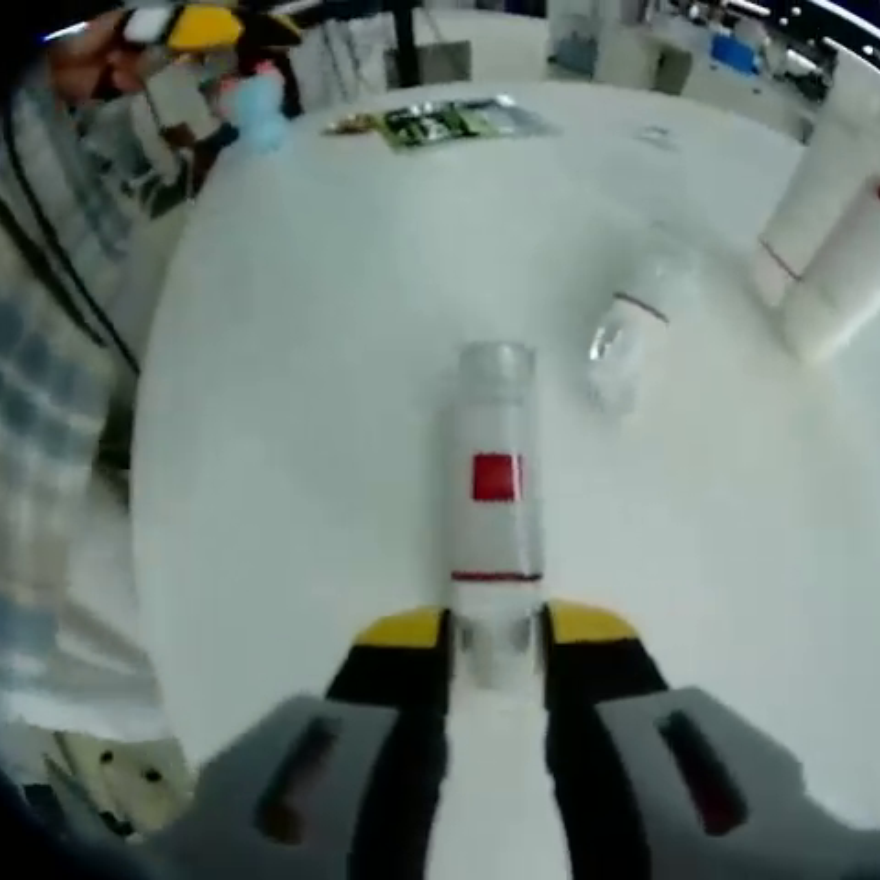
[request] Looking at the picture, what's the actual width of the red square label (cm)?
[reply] 1.4
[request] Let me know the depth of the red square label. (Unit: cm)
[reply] 12.1
